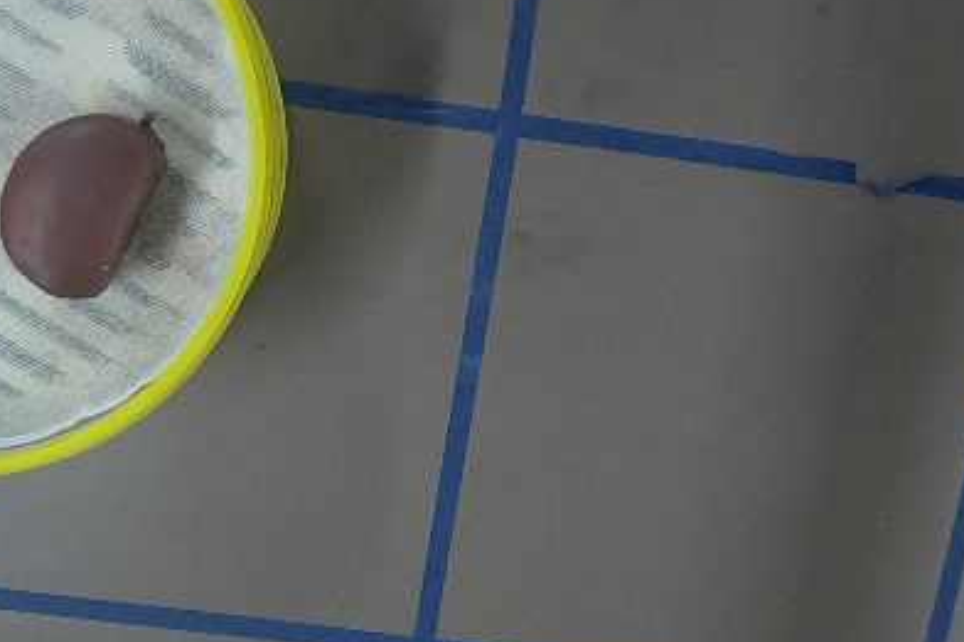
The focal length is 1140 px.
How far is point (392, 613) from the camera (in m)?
0.521
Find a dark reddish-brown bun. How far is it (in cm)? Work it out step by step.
Pixel: (79, 205)
Edge pixels: (30, 282), (119, 117)
Size in pixels = √((119 - 30)² + (282 - 117)²) = 187 px
Real size ≈ 6.3 cm
Depth = focal length · real size / size in pixels = 1140 · 6.3 / 187 = 38.4 cm
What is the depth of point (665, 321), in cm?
50.2
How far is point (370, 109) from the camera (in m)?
0.482
